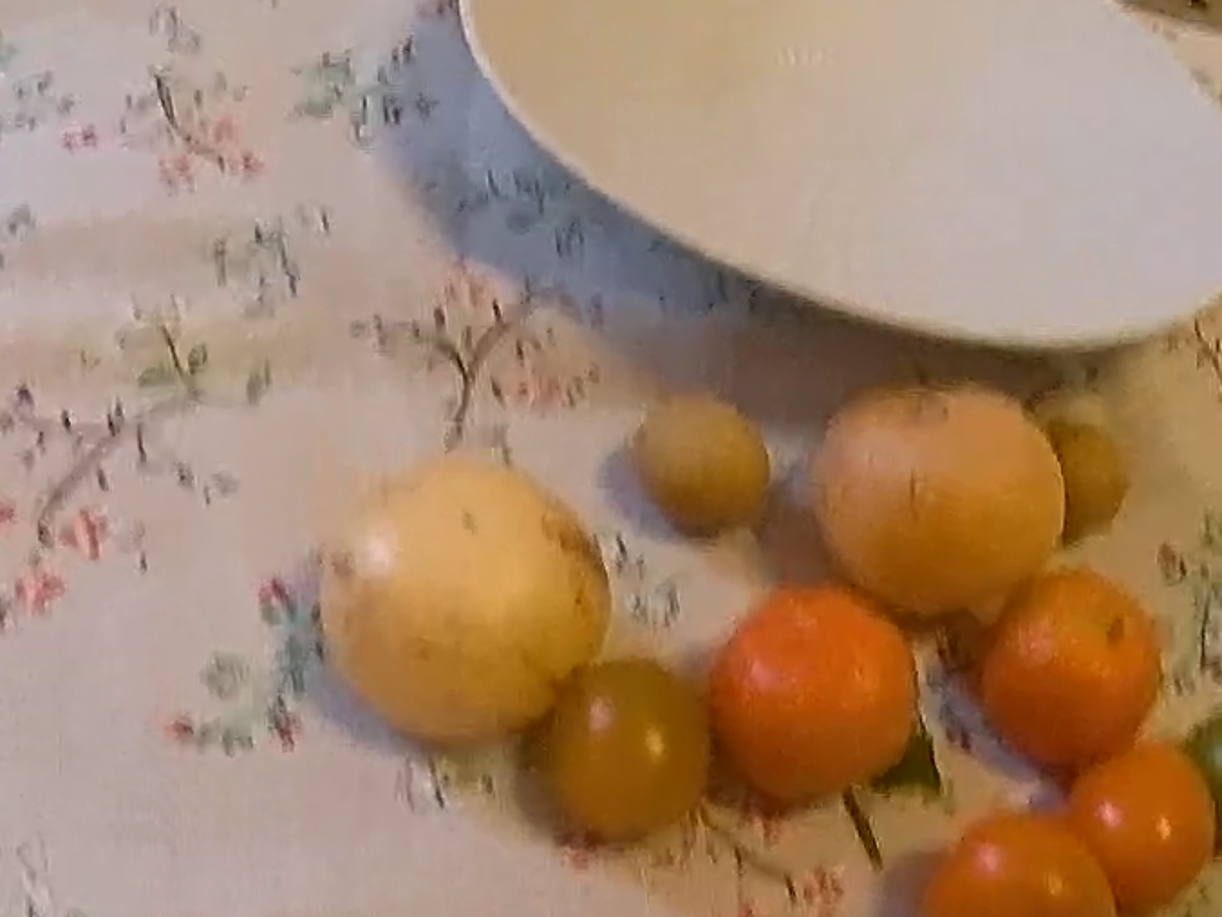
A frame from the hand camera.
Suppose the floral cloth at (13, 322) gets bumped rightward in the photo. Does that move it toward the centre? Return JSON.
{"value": "yes"}
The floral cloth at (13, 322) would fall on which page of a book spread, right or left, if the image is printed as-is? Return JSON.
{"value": "left"}
